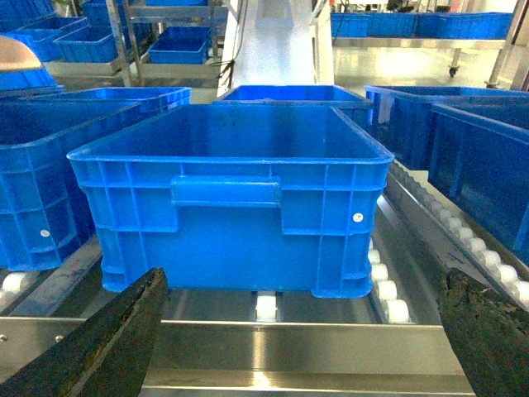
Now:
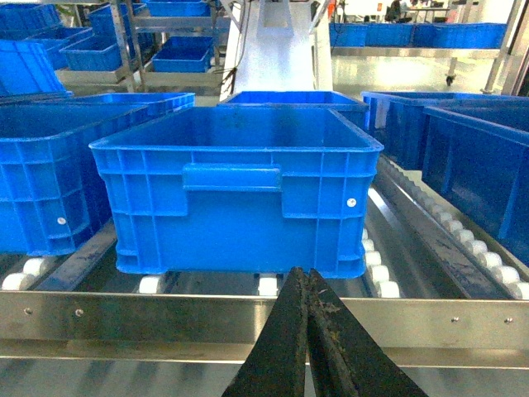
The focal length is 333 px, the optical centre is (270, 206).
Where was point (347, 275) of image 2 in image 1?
[352, 294]
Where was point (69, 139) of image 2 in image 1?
[50, 144]
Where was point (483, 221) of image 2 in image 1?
[495, 228]
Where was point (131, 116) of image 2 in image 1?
[122, 115]
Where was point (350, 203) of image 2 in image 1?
[356, 219]
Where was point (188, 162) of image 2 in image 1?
[176, 174]
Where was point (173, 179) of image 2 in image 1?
[162, 192]
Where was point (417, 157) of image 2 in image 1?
[424, 156]
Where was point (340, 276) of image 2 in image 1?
[345, 296]
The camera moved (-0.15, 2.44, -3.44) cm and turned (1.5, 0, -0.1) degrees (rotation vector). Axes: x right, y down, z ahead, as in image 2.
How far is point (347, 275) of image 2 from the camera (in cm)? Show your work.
Match in image 1: (352, 294)
Lens distortion: small
Corrected for the turn = (352, 294) rotated by (-1.5, 0, 0.1) degrees = (352, 304)
Disparity in y = 304 − 275 = 29 px
Pixels from centre = 304 − 206 = 98 px
Depth = (focal length × move down − pixels from centre × move ahead) / disparity = (333 × 2.44 − 98 × (-3.44)) / 29 = (812.52 − (-337.12)) / 29 = 1149.64 / 29 = 39.6 cm
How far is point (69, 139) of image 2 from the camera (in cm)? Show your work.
Match in image 1: (50, 144)
Lens distortion: small
Corrected for the turn = (50, 144) rotated by (-1.5, 0, 0.1) degrees = (51, 153)
Disparity in x = 51 − 69 = -18 px
Pixels from centre = 51 − 270 = -219 px
Depth = (focal length × move right − pixels from centre × move ahead) / disparity = (333 × (-0.15) − (-219) × (-3.44)) / (-18) = (-49.95 − 753.36) / (-18) = -803.31 / (-18) = 44.6 cm
